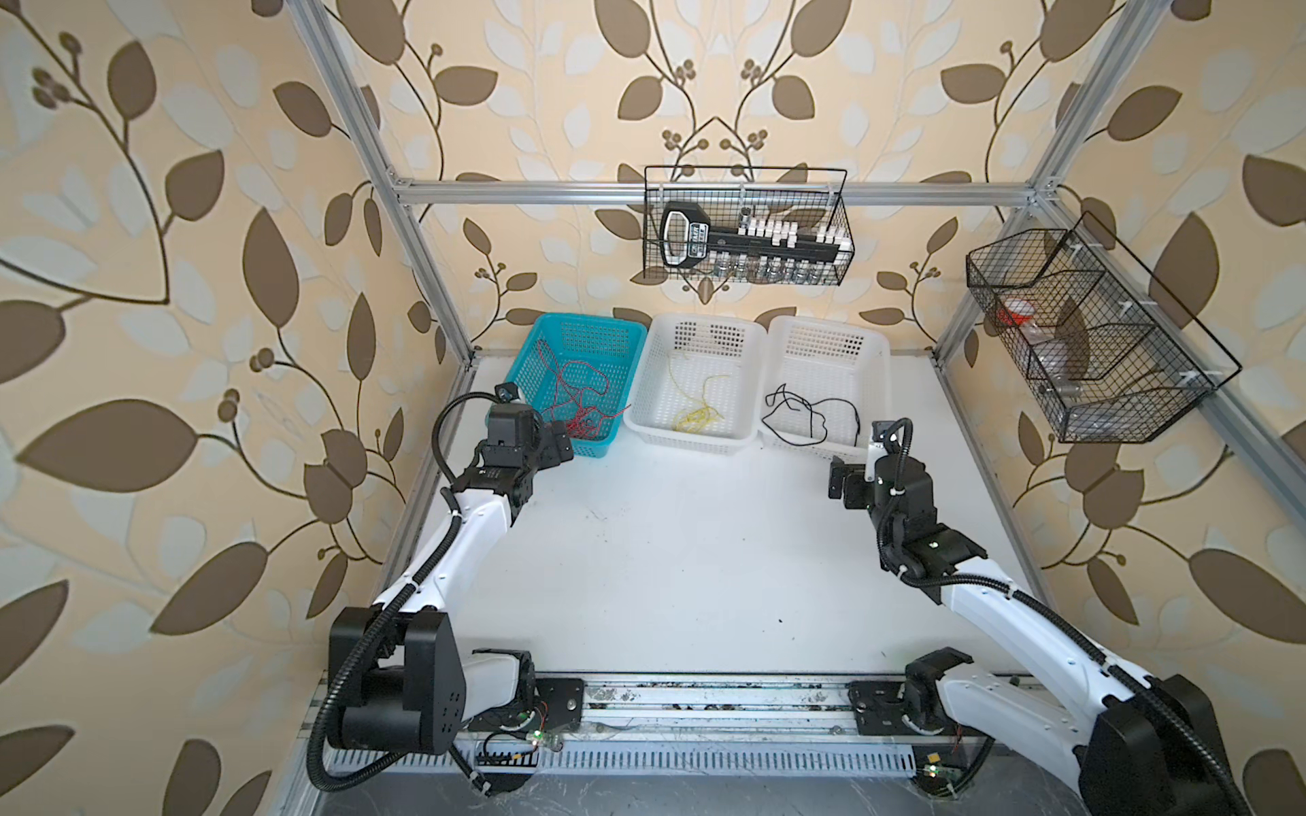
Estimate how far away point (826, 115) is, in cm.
84.3
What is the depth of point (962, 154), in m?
0.886
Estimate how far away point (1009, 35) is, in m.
0.763
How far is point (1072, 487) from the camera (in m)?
0.870
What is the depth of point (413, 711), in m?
0.410
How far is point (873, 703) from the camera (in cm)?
74.9
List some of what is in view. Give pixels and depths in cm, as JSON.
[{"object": "black wires", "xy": [812, 404], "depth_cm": 110.3}, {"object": "yellow wires", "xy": [702, 417], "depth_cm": 108.4}, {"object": "side black wire basket", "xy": [1109, 359], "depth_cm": 73.7}, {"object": "black tool with vials", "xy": [762, 249], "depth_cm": 83.8}, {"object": "back black wire basket", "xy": [738, 224], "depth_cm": 82.0}, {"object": "aluminium frame", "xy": [1284, 448], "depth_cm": 55.4}]
